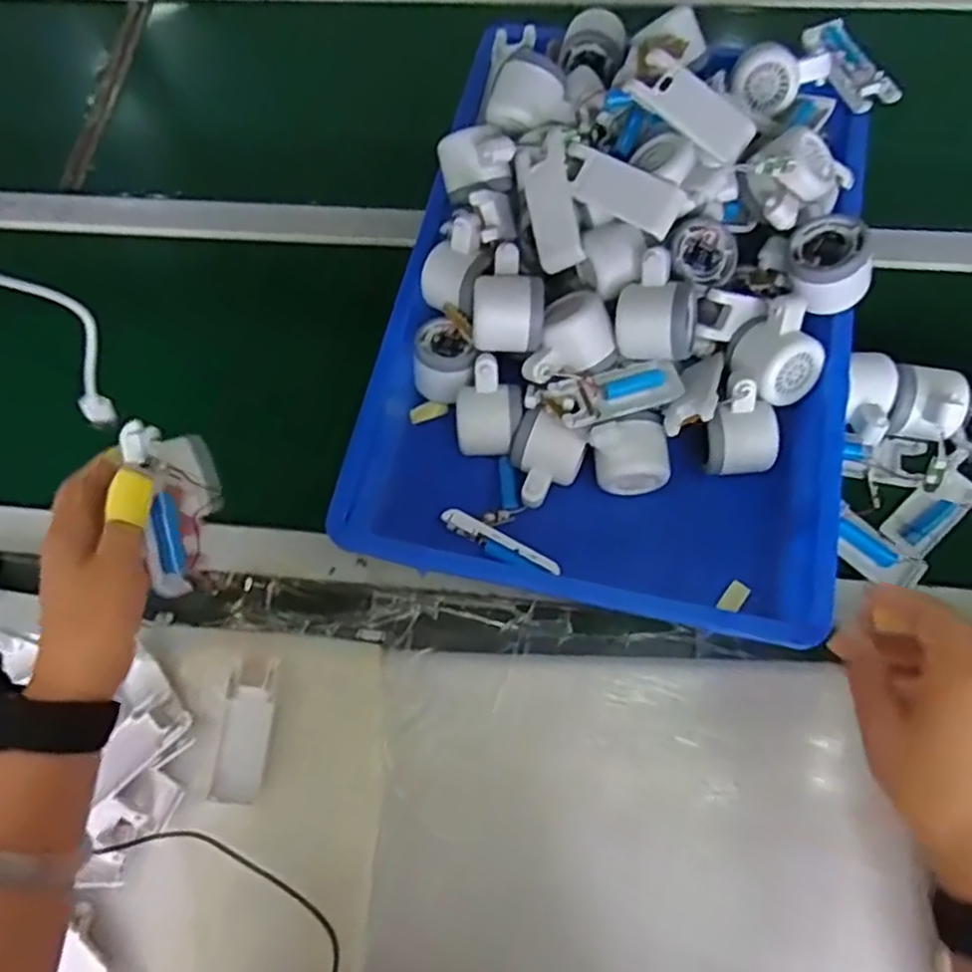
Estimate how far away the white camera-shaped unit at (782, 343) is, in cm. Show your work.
Edges: (779, 296), (779, 407)
Real size ~ 8.9 cm
Size in the image = 407 - 296 = 111 px
Focal length ~ 700 px
Depth = focal length * real size / size in the image = 700 * 8.9 / 111 = 56.1 cm
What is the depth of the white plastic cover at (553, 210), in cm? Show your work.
Edges: (549, 132), (573, 266)
Real size ~ 11.0 cm
Size in the image = sqrt((573 - 549)**2 + (266 - 132)**2) = 136 px
Depth = focal length * real size / size in the image = 700 * 11.0 / 136 = 56.6 cm
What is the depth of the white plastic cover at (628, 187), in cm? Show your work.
Edges: (574, 153), (683, 208)
Real size ~ 9.6 cm
Size in the image = sqrt((683 - 574)**2 + (208 - 153)**2) = 122 px
Depth = focal length * real size / size in the image = 700 * 9.6 / 122 = 55.1 cm
